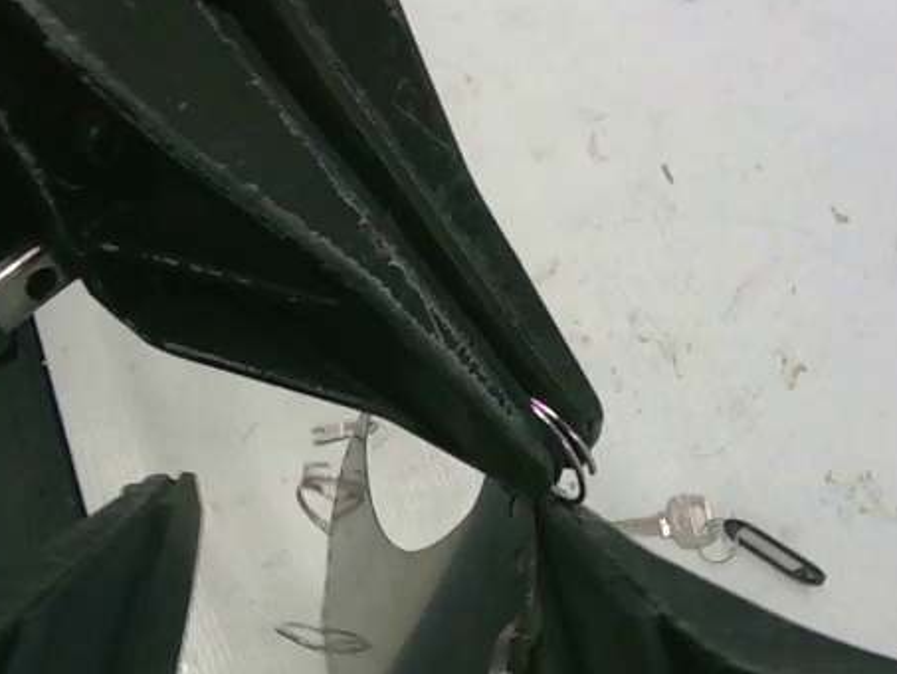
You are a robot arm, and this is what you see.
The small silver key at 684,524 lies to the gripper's right.
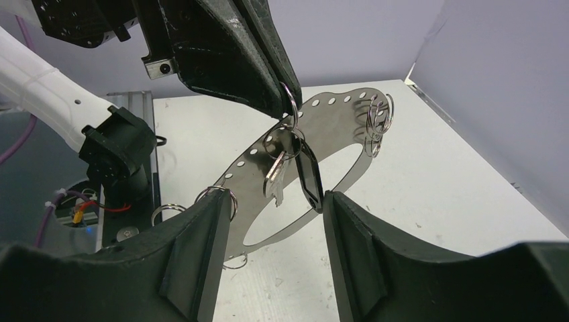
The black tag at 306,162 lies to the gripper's right.
